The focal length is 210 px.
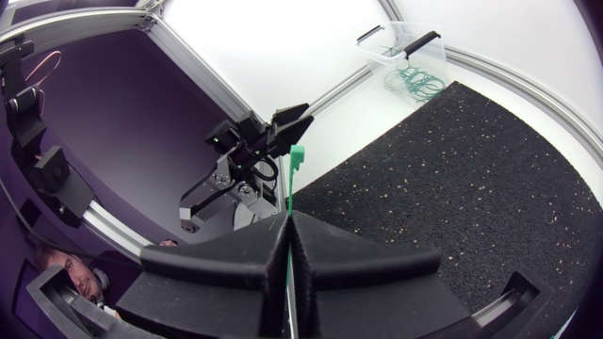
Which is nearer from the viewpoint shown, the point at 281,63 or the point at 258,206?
the point at 258,206

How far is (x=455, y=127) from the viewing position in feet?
1.189

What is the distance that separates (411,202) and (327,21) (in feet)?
2.225

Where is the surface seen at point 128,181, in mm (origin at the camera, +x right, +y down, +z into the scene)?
(-1183, 162, 1210)

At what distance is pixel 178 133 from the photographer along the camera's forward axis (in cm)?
200.4

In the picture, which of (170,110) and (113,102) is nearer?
(113,102)

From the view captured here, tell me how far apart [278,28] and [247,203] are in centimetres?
60.5

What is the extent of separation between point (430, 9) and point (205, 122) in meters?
2.626

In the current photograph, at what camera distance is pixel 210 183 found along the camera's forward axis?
0.499 meters

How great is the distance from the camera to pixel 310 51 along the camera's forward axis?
0.730m

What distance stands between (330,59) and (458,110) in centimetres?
52.2

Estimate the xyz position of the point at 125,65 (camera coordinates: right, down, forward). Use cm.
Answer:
(-184.0, -103.2, 165.9)

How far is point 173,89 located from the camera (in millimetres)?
2302

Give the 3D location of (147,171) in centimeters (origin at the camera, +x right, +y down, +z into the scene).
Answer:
(-114.7, 10.3, 141.4)

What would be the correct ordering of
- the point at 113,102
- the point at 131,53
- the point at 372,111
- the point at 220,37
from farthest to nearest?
the point at 131,53 → the point at 113,102 → the point at 220,37 → the point at 372,111

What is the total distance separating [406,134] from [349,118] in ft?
0.817

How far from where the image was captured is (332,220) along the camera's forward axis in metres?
0.444

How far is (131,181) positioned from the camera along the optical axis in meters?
1.232

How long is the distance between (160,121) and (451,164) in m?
2.248

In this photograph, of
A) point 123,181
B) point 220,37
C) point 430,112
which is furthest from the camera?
point 123,181

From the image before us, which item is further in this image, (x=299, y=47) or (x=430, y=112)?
(x=299, y=47)

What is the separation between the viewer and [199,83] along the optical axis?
712 mm

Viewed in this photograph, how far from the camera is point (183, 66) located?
0.667 meters
